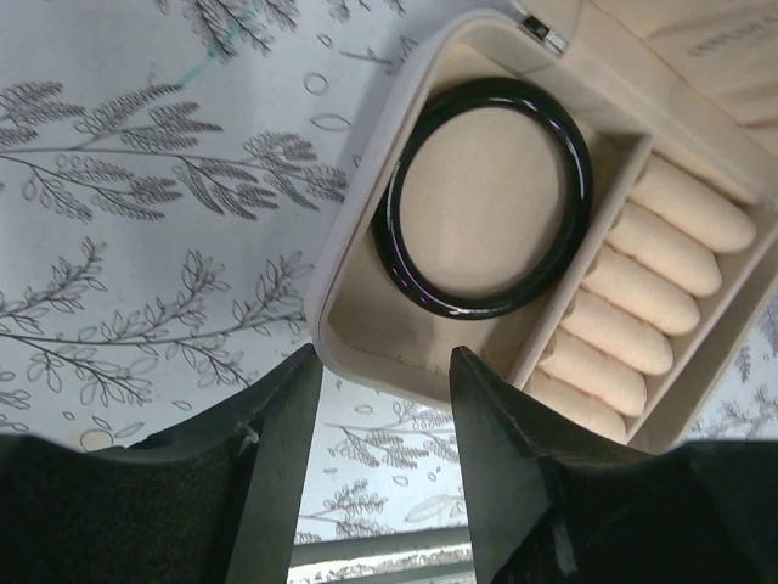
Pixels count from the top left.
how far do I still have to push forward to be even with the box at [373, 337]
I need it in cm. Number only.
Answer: 1
